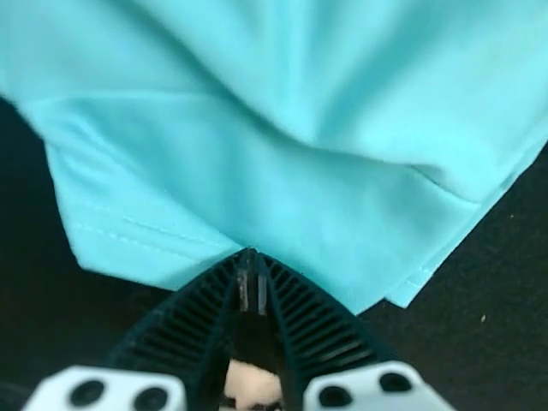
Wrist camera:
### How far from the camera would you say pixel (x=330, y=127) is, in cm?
10.8 cm

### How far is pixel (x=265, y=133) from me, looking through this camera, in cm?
11.3 cm

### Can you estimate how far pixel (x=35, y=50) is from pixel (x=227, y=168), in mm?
59 mm

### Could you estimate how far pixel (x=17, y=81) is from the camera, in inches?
4.2 in

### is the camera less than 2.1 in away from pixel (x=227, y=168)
No

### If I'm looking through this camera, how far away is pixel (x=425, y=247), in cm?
12.7 cm

